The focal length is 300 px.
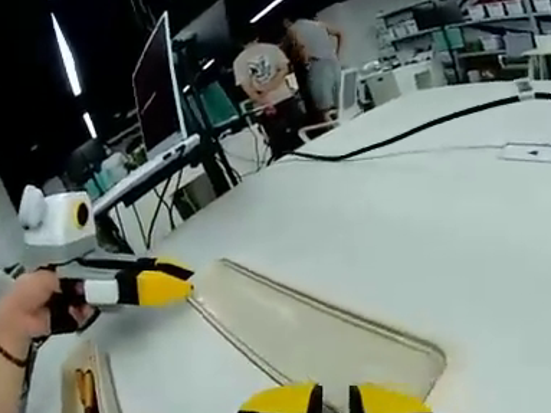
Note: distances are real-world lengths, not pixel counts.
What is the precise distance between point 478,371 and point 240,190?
46.8 centimetres

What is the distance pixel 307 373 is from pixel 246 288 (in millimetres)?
106

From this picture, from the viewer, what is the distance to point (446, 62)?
3.260m

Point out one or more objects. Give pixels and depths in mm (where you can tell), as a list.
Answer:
- monitor (161, 82): 496 mm
- shallow beige lid (312, 334): 156 mm
- black cable (440, 121)

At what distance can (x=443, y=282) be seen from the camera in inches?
5.60

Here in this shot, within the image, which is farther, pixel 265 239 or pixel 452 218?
pixel 265 239

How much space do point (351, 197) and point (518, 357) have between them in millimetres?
225

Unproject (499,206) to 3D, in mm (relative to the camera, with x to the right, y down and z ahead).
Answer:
(159, -5, 174)

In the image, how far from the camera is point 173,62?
44.2cm

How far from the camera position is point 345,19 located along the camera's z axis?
474.6 cm

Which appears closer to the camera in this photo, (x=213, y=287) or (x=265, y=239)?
(x=213, y=287)

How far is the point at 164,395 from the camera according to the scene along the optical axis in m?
0.160

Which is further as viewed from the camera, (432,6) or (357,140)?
(432,6)

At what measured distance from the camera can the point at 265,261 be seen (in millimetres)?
258

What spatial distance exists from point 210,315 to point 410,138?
0.351 m

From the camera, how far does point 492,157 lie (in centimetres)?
24.3

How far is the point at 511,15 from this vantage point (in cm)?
262.8

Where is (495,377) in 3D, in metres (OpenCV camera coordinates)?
(0.084, 0.066, 0.081)
